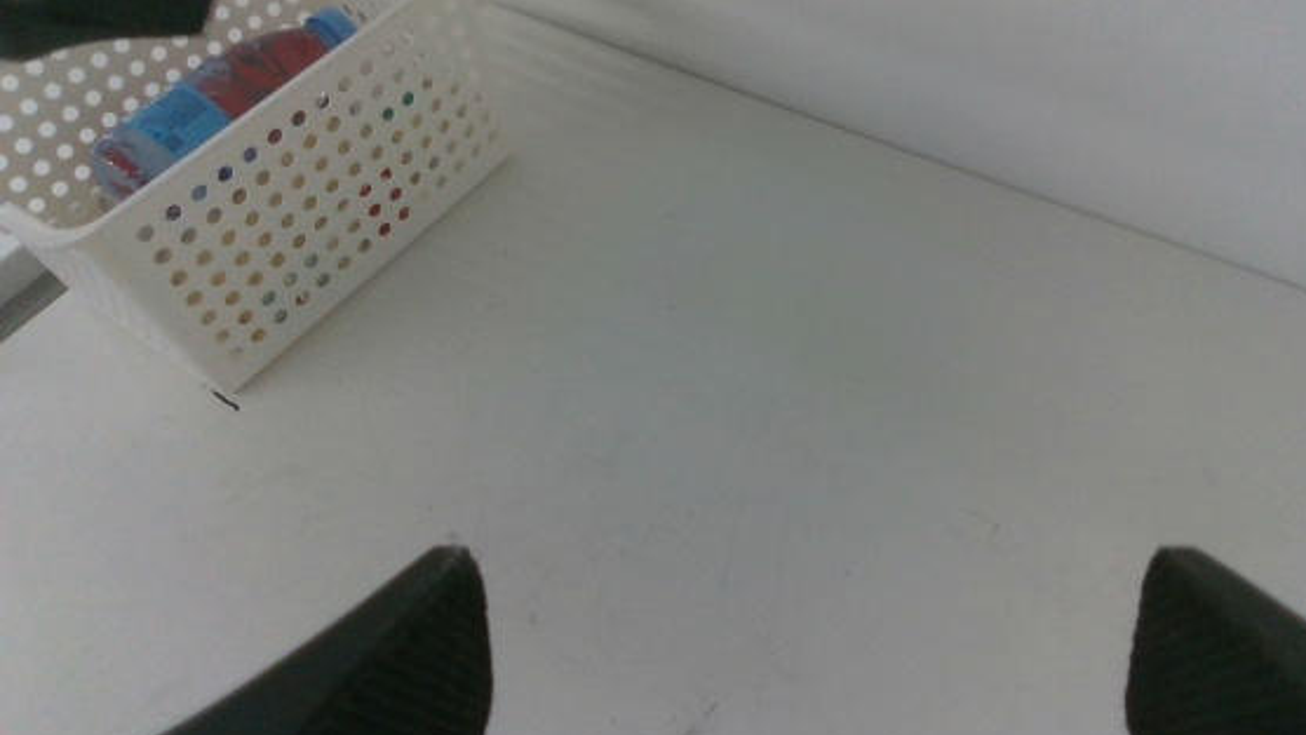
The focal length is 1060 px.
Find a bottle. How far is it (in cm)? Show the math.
Pixel: (264, 62)
Edge pixels: (97, 180), (335, 8)
Span in pixels = √((335 − 97)² + (180 − 8)²) = 294 px
Actual span ≈ 16.8 cm
Distance from the camera = focal length × actual span ÷ span in pixels = 1060 × 16.8 ÷ 294 = 60.6 cm
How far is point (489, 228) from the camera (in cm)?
64.5
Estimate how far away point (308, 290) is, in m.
0.591
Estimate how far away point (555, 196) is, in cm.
65.9
